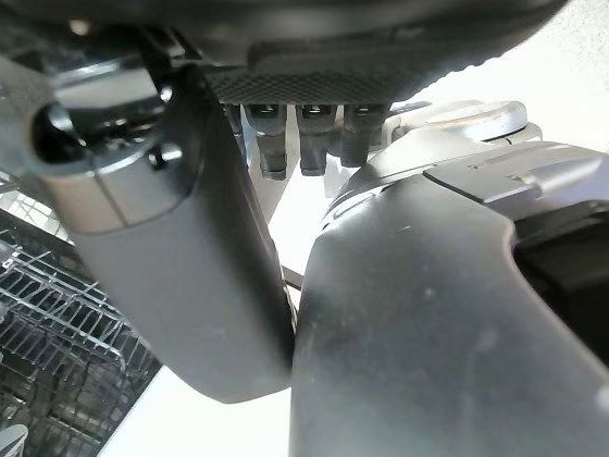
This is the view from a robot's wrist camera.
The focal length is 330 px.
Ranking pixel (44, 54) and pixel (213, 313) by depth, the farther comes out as pixel (213, 313).
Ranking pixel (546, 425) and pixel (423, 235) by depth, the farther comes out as pixel (423, 235).
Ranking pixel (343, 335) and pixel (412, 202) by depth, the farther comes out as pixel (412, 202).
